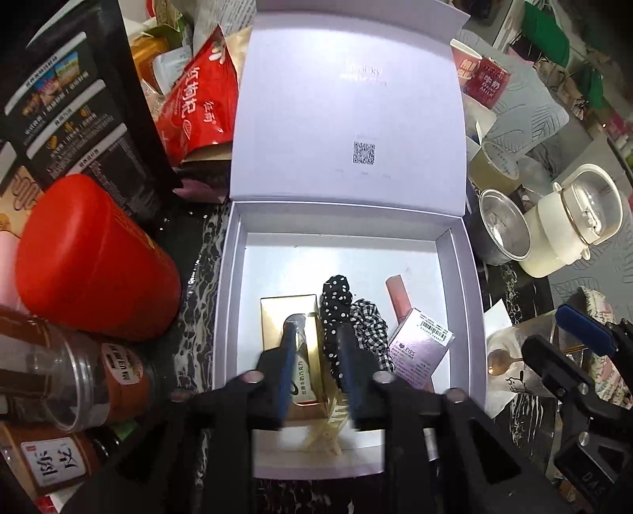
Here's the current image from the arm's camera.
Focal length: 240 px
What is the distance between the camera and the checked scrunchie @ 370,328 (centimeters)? 18.4 cm from the camera.
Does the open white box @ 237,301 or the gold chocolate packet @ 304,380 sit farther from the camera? The open white box is the more distant one.
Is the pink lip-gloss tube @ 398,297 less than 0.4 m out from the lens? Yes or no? Yes
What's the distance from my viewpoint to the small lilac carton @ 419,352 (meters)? The small lilac carton @ 419,352 sits about 0.186 m away.
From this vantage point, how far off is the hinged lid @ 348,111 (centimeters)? Roughly 17.6 cm.
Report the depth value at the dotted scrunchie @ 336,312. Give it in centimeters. It's about 18.7 cm away.
